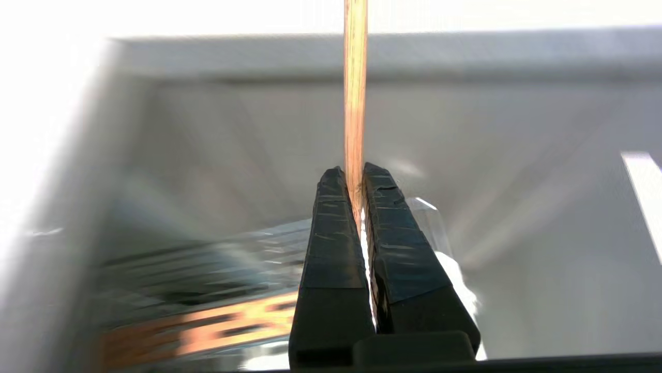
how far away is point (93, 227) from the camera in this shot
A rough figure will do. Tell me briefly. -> 25 cm from the camera.
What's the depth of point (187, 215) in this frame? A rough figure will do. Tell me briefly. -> Approximately 39 cm.
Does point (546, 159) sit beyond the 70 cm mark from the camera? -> Nope
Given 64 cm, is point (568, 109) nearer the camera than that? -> Yep
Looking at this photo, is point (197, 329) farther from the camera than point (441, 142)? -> Yep
